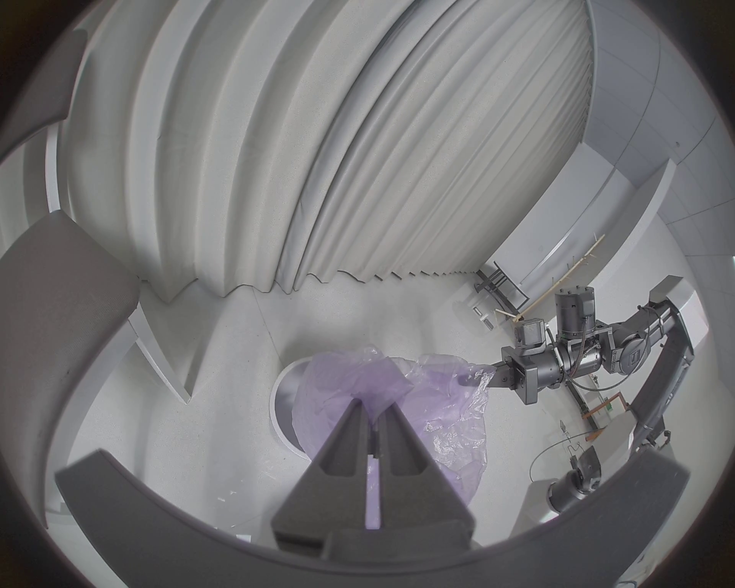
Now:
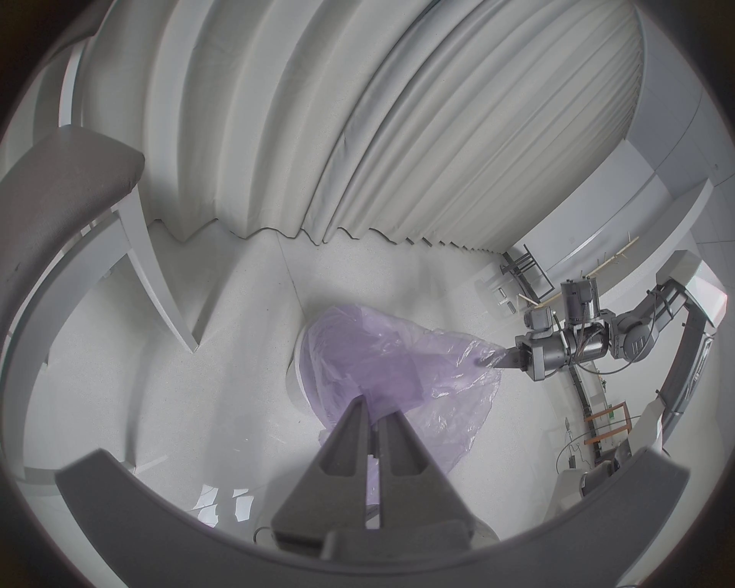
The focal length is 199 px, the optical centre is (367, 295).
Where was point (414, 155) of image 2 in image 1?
[369, 205]
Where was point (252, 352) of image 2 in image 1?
[238, 400]
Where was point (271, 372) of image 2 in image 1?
[257, 416]
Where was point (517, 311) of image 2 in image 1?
[495, 327]
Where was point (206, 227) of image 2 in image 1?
[188, 287]
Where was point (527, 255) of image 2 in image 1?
[498, 271]
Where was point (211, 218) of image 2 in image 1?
[192, 278]
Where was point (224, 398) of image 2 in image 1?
[217, 441]
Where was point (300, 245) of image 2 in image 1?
[274, 297]
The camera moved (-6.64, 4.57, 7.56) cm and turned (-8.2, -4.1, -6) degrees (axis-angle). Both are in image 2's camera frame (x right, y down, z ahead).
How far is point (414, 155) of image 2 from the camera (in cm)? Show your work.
Match in image 1: (369, 205)
Lens distortion: too large to triangulate
Estimated depth ≈ 62.6 cm
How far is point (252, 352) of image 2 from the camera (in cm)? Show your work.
Match in image 1: (238, 400)
Lens distortion: too large to triangulate
Estimated depth ≈ 45.1 cm
